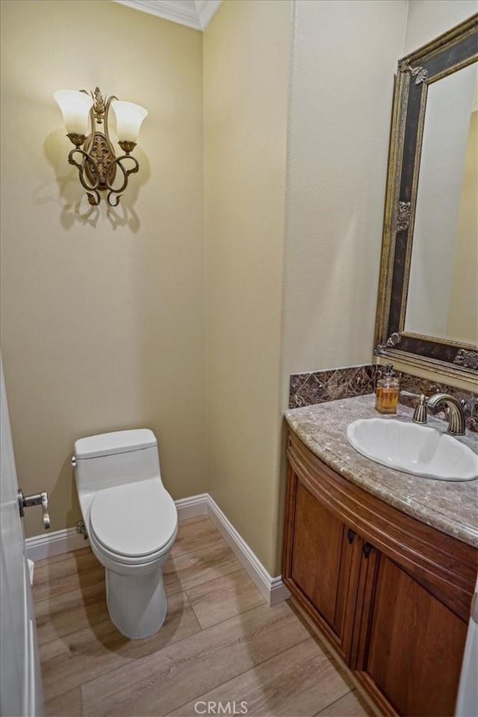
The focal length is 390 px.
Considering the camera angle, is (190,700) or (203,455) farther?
(203,455)

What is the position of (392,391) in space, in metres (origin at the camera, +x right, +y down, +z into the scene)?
(0.61, 0.13, 1.56)

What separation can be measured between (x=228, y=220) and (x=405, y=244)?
0.81 metres

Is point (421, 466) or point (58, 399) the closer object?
point (421, 466)

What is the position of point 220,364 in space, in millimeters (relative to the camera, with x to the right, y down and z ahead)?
(-98, 34, 2100)

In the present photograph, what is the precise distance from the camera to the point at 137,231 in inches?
77.5

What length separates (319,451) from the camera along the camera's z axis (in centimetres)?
131

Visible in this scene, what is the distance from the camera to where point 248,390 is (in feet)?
5.99

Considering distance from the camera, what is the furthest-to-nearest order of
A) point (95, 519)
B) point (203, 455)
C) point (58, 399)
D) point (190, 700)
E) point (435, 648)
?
point (203, 455) > point (58, 399) > point (95, 519) > point (190, 700) > point (435, 648)

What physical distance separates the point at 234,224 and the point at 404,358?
3.15 feet

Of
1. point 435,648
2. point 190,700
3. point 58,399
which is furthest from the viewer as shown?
point 58,399

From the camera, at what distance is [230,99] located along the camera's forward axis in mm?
1759

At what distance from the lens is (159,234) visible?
2025 mm

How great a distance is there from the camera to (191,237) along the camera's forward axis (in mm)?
2109

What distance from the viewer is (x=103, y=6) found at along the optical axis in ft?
5.68

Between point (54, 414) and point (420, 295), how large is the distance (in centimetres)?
178

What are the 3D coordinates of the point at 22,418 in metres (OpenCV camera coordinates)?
(-1.04, 0.29, 1.88)

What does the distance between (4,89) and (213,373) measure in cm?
157

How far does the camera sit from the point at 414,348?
5.31ft

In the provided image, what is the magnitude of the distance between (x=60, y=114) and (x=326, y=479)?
6.19 feet

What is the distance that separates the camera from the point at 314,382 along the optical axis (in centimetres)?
165

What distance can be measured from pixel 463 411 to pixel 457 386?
4.7 inches

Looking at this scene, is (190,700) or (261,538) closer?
(190,700)
